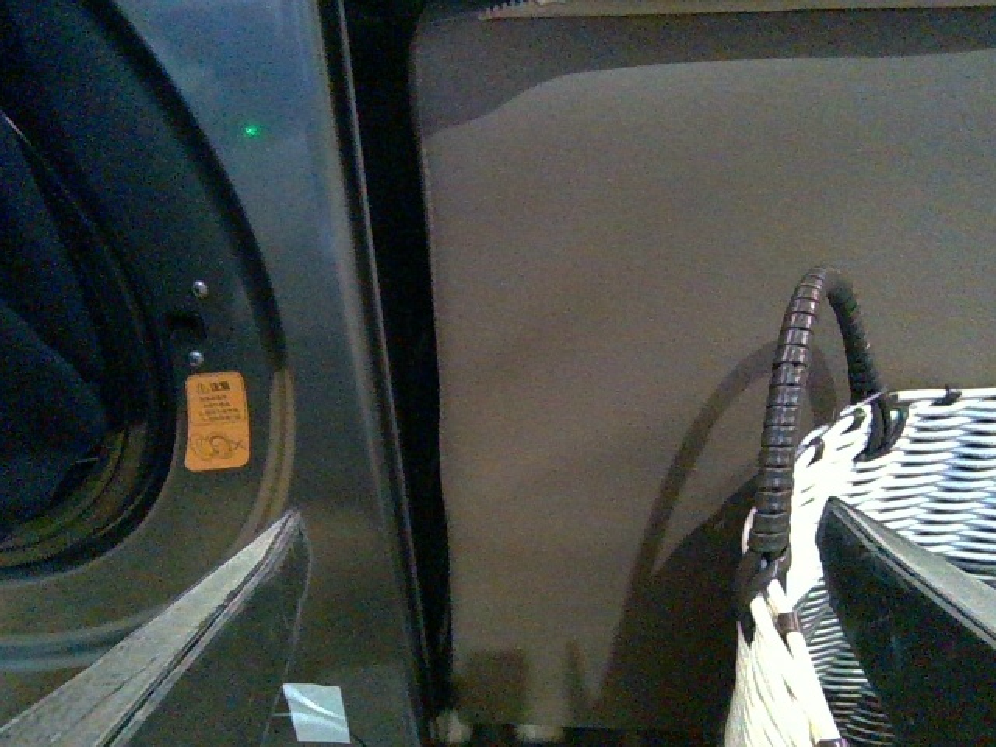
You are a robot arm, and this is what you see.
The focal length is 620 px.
Q1. What lateral and vertical jog brings the TCP onto the line toward the striped woven basket at (872, 624)? Give it in inches. Answer in JSON. Count right and up as positive.
A1. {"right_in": 1.7, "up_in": -0.1}

Q2. How far apart are the fingertips and the washing machine at (313, 312)? Give it in inches. Answer in JSON.
A2. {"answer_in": 8.9}

Q3. What is the remaining forward travel for the fingers to reach the dark handle at (786, 405)? Give it in inches. Answer in JSON.
A3. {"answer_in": 3.7}

Q4. If you want to line up with the dark handle at (786, 405), is it a left or a right move? Answer in JSON.
A4. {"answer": "right"}

